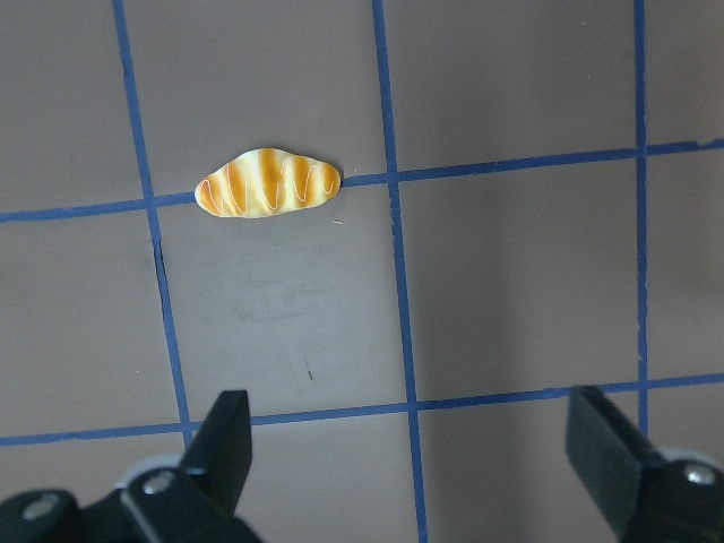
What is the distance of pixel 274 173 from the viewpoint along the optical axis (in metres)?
0.492

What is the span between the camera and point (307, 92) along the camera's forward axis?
503 millimetres

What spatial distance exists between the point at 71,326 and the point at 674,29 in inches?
25.90

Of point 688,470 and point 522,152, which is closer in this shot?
point 688,470

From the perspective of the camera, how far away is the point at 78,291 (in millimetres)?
539

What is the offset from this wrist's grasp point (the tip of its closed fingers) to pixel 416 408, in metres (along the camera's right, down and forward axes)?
(0.037, 0.108, 0.399)

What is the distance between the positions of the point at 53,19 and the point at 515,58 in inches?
17.11

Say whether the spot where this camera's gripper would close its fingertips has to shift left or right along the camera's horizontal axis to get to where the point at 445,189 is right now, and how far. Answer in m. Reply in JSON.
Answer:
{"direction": "right", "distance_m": 0.061}

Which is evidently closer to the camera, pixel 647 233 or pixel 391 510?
pixel 647 233

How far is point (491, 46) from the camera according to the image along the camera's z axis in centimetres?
49.5

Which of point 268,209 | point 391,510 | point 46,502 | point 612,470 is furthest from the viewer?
point 391,510

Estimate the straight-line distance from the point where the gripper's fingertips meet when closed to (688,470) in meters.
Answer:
0.077

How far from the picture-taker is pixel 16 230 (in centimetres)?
52.9

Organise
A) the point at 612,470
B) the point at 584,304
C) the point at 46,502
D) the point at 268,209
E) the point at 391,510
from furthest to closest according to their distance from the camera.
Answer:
the point at 391,510 > the point at 584,304 > the point at 268,209 > the point at 612,470 > the point at 46,502

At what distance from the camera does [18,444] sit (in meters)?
0.569

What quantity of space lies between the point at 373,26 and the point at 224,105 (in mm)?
159

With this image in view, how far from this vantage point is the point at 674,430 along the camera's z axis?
0.560 m

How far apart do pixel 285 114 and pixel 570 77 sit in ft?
0.894

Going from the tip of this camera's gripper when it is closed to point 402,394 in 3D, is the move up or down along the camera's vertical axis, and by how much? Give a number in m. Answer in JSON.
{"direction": "down", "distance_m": 0.092}

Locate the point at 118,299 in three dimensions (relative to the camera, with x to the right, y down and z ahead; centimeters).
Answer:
(-25.9, 3.0, 54.0)

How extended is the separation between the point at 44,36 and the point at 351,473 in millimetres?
531

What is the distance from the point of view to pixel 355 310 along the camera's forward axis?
0.540 m

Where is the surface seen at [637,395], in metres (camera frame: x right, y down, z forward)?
(0.279, 0.132, 0.554)

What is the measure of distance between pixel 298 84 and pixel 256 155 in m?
0.080

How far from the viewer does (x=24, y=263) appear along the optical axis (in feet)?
1.753

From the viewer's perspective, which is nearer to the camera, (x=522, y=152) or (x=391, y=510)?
(x=522, y=152)

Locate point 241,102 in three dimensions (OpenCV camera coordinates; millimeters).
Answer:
(-124, -160, 506)
